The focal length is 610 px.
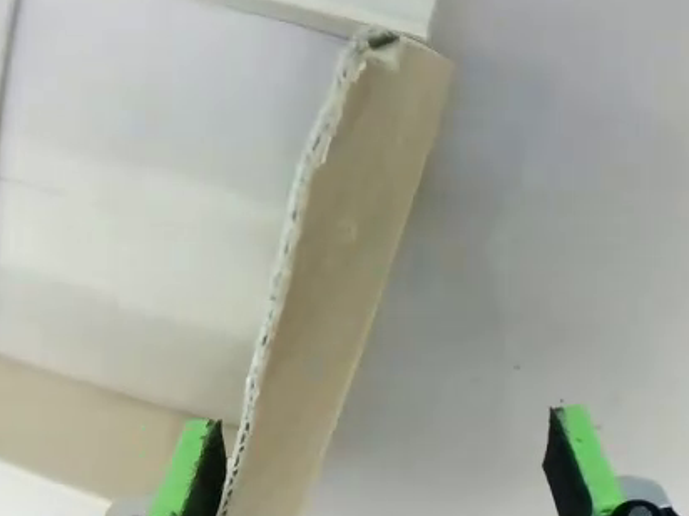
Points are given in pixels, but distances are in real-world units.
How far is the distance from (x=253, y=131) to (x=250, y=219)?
48mm

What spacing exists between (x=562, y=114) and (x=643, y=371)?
176mm

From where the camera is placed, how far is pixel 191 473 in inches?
4.74

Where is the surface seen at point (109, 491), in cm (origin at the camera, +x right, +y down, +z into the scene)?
(-12.4, 12.2, 28.6)

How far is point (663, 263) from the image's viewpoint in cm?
33.2

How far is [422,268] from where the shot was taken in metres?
0.337

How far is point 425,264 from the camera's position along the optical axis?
336 millimetres

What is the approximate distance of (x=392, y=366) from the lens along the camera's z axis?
1.172 feet

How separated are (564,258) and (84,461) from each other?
29.4cm

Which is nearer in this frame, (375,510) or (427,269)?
(427,269)

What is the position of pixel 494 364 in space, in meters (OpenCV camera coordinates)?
(0.090, 0.065, 0.355)

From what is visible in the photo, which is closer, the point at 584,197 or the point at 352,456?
the point at 584,197

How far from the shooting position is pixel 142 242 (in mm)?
333

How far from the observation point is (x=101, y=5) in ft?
0.949

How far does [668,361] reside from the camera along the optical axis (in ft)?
1.157

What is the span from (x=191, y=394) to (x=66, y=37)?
22.6 cm

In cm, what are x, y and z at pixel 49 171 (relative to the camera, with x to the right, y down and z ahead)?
(-17.1, -5.0, 32.0)

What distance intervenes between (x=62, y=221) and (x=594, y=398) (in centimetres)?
34.7

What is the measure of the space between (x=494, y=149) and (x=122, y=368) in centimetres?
25.8

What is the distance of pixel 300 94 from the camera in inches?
11.96
